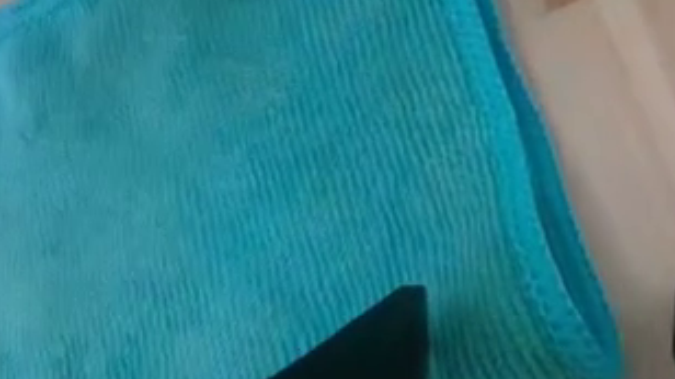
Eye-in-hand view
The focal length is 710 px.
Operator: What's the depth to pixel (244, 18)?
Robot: 6 in
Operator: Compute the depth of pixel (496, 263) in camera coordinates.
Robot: 4 in
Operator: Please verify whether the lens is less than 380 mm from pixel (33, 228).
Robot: yep
